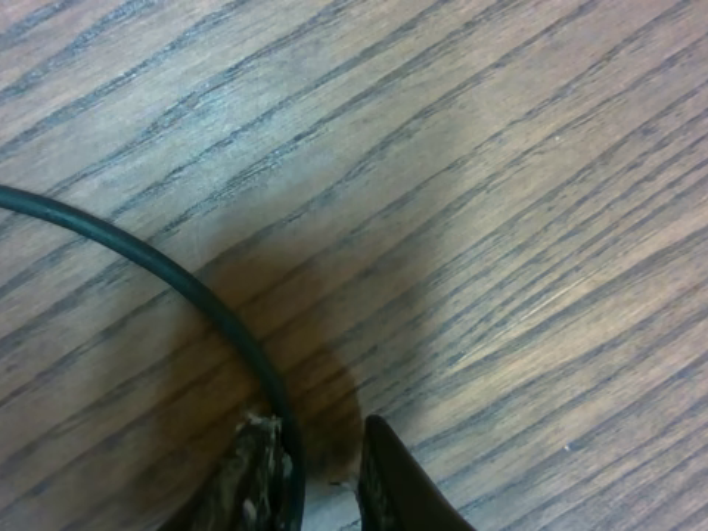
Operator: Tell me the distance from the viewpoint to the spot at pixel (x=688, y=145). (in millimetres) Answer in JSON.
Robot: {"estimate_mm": 113}
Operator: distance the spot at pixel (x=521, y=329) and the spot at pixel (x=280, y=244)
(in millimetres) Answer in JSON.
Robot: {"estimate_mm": 55}
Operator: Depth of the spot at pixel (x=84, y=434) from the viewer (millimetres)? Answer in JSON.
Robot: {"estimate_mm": 90}
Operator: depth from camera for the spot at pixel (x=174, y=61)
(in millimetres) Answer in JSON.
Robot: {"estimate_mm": 91}
